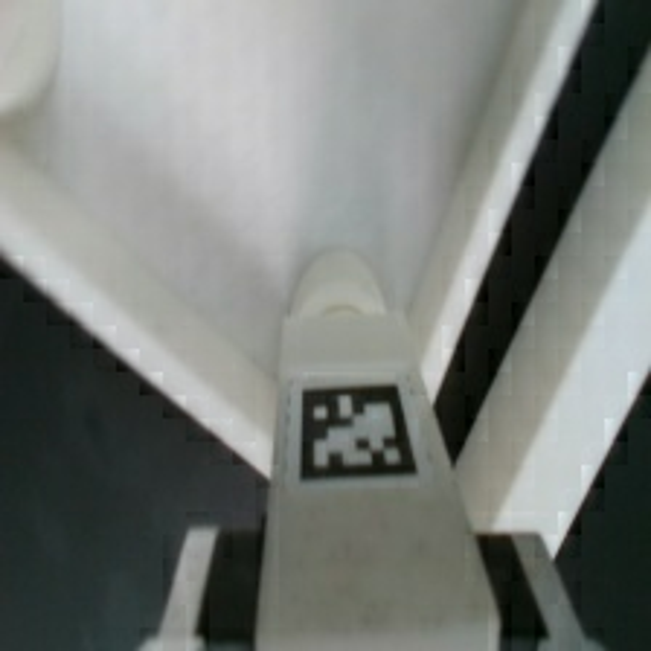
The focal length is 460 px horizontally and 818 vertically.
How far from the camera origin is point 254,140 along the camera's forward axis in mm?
147

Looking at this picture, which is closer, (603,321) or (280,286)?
(603,321)

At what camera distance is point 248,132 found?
0.147 m

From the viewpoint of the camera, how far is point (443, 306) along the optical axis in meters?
0.135

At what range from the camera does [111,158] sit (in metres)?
0.146

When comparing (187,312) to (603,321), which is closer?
(603,321)

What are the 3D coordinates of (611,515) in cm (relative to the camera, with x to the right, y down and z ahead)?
(10.7, 4.2, 17.5)

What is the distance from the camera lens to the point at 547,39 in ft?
0.406

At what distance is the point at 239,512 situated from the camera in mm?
171

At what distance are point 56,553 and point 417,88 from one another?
159 millimetres

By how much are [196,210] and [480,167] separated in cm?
9.1

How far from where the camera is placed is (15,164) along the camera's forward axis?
5.31 inches

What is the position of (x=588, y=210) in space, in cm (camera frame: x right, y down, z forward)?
(8.4, -2.0, 14.9)

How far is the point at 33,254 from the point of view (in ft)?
0.404

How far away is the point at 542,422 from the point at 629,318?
0.029 metres

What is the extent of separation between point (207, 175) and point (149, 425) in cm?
5.6

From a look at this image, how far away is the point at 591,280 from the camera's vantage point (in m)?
0.139

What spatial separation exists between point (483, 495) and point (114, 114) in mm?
136

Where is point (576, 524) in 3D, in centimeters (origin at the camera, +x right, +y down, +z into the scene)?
(9.4, 4.4, 17.6)
